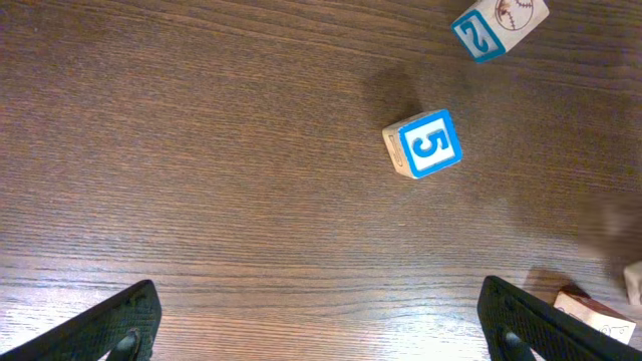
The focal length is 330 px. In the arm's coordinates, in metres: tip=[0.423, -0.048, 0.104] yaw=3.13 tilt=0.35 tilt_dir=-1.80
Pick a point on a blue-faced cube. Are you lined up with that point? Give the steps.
Blue-faced cube: at (419, 138)
Where the gripper would land: (306, 215)
Error right in the image ≈ 0.059 m
Error up in the image ≈ 0.048 m
Image right, in the arm's axes = (cos(yaw), sin(yaw)) = (cos(3.13), sin(3.13)) = (-1.000, 0.012)
Image up, in the arm's axes = (-sin(yaw), cos(yaw)) = (-0.012, -1.000)
Move = error right × image right + error up × image up = 0.059 × (-1.000, 0.012) + 0.048 × (-0.012, -1.000) = (-0.060, -0.047) m
Target = tip + move = (0.423, -0.048) + (-0.060, -0.047) = (0.363, -0.095) m
Length of the move = √((-0.060)² + (-0.047)²) = 0.076 m
Lined up (within 0.02 m)? 0.076 ≥ 0.02, so no
